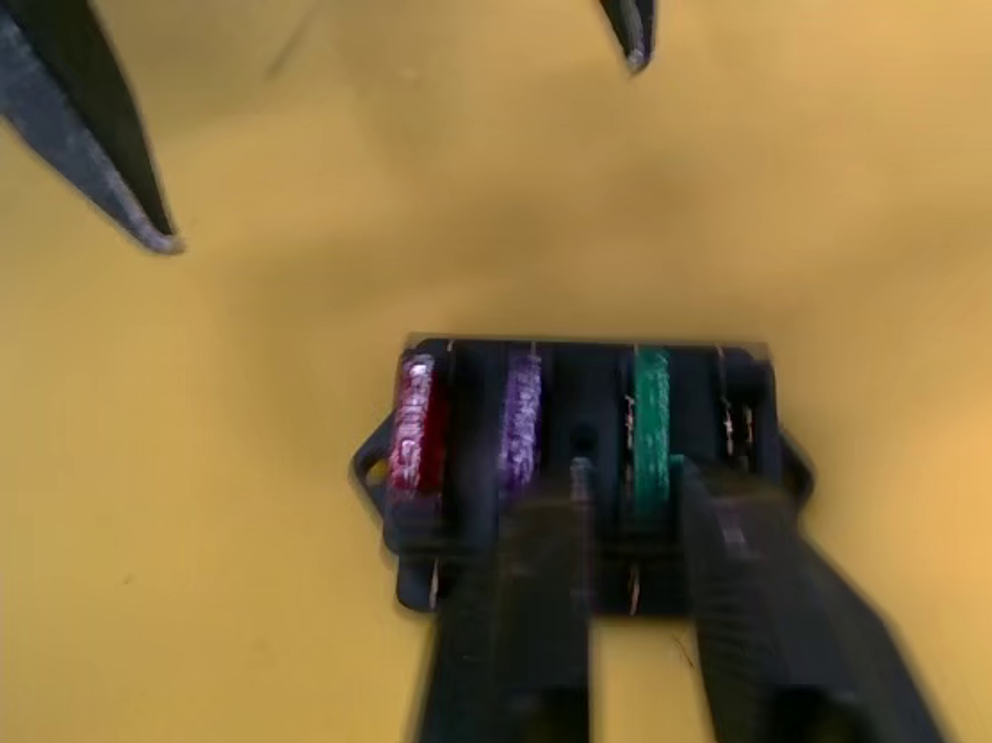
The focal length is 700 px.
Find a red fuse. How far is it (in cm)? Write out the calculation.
Pixel: (421, 408)
Edges: (414, 492), (422, 353)
Size in the image = sqrt((422 - 414)**2 + (492 - 353)**2) = 139 px
Physical size ~ 2.3 cm
Distance = focal length * physical size / size in the image = 700 * 2.3 / 139 = 11.6 cm
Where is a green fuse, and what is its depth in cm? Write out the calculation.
Pixel: (650, 360)
Edges: (650, 348), (650, 515)
Size in the image = 515 - 348 = 167 px
Physical size ~ 2.7 cm
Distance = focal length * physical size / size in the image = 700 * 2.7 / 167 = 11.3 cm
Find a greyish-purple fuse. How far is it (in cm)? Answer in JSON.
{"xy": [524, 366], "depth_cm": 11.5}
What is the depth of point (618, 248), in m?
0.145
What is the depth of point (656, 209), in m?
0.147
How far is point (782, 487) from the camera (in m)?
0.115
